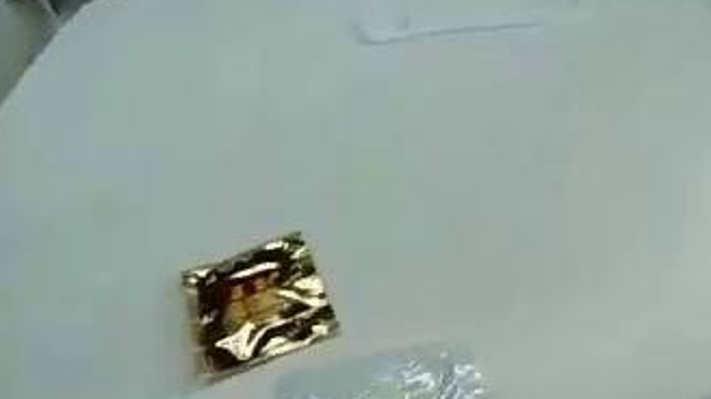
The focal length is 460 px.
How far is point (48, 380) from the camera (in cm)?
17.7
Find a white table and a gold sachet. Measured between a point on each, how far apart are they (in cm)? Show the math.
White table: pixel (545, 144), depth ≈ 26.2 cm
Gold sachet: pixel (259, 302), depth ≈ 20.0 cm
Gap across the image ≈ 17.8 cm
Depth gap = 26.2 - 20.0 = 6.2 cm
Total distance = sqrt(gap across the image^2 + depth gap^2) = sqrt(17.8^2 + 6.2^2) = 18.8 cm
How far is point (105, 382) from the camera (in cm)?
17.7
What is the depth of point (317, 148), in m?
0.272
